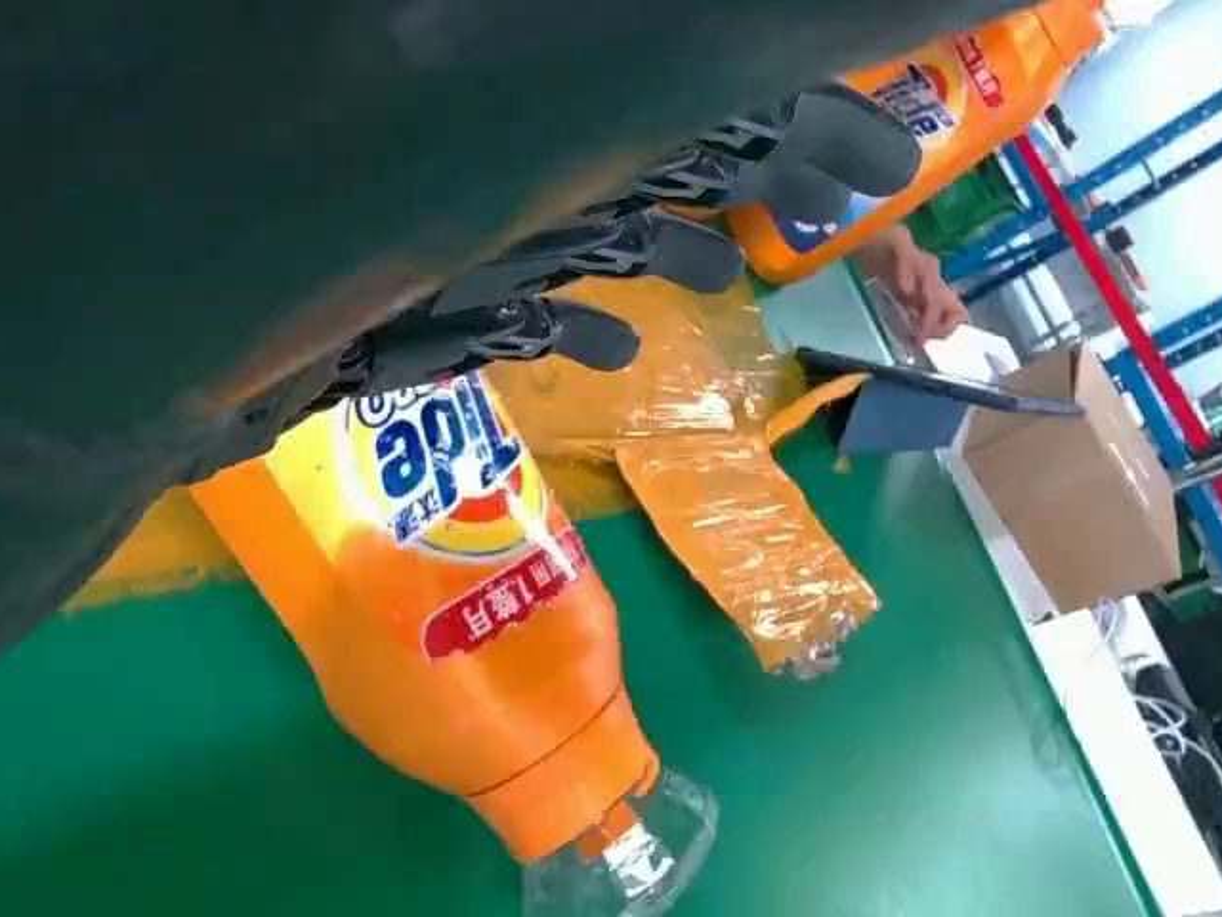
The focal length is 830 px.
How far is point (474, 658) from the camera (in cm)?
19.9
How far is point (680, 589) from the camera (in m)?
0.36
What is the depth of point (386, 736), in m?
0.20
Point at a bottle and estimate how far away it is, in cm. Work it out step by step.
Position in the image: (396, 530)
Endpoints: (360, 741), (603, 589)
Size in the image = sqrt((603 - 360)^2 + (741 - 589)^2) = 287 px
Physical size ≈ 7.2 cm
Distance from the camera = focal length * physical size / size in the image = 830 * 7.2 / 287 = 20.8 cm
